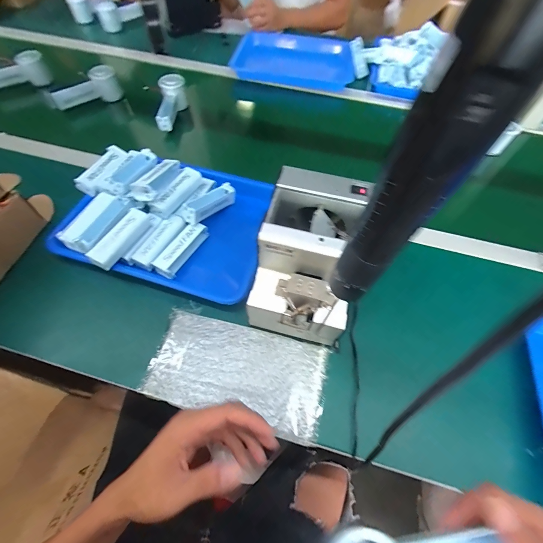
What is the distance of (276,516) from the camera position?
46.0 centimetres

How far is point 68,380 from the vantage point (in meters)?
0.554

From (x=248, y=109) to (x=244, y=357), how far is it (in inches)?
45.09

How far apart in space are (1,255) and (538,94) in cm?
111.8

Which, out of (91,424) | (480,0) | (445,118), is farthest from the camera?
(91,424)

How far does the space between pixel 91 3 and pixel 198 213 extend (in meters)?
0.953

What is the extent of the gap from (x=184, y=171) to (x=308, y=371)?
389 millimetres

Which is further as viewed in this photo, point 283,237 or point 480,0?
point 283,237

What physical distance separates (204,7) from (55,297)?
0.975 meters

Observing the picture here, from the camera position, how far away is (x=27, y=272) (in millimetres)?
441

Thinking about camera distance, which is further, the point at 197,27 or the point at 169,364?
the point at 197,27

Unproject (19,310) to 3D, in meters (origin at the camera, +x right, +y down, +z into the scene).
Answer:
(-0.402, 0.062, 0.447)

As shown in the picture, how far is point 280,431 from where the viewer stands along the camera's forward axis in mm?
344

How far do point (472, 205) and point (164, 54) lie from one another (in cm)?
109.6

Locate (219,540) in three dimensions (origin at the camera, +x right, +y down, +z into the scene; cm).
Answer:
(-7.9, 40.7, 42.3)

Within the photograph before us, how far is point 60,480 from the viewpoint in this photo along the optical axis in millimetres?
628

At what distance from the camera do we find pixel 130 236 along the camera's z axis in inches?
17.00

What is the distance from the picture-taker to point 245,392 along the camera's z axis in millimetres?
363

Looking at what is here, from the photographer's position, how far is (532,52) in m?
0.087

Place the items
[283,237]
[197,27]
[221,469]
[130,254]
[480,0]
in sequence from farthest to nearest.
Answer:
[197,27] → [130,254] → [283,237] → [221,469] → [480,0]

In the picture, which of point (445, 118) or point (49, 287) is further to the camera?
point (49, 287)

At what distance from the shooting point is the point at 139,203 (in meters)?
0.470

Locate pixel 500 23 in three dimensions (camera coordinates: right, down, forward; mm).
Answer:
(70, -76, 86)
